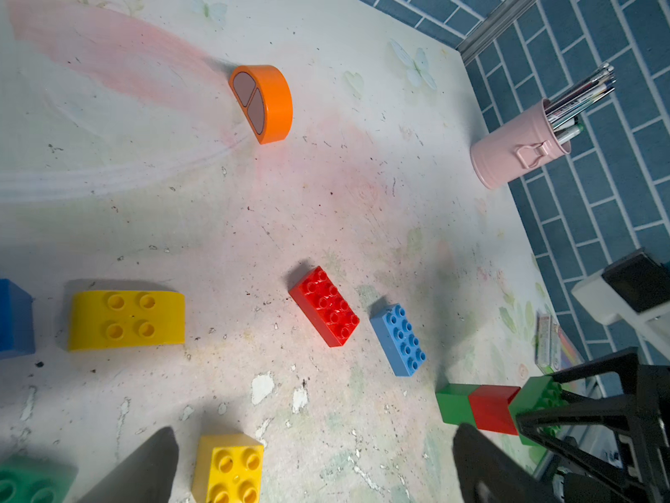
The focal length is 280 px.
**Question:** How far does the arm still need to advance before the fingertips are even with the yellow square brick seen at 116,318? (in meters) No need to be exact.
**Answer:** 0.07 m

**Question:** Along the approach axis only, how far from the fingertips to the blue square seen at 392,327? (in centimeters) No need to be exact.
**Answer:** 17 cm

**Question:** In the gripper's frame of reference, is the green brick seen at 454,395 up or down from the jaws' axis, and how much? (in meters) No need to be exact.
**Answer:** 0.17 m down

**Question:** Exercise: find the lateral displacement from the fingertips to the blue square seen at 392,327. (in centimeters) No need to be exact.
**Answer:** 8 cm to the right

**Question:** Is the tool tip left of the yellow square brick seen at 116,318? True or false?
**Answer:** False

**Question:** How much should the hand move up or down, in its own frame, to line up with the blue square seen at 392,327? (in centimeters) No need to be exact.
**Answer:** 9 cm down

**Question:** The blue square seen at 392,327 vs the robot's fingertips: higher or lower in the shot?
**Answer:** Higher

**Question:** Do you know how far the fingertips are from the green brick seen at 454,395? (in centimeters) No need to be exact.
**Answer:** 27 cm

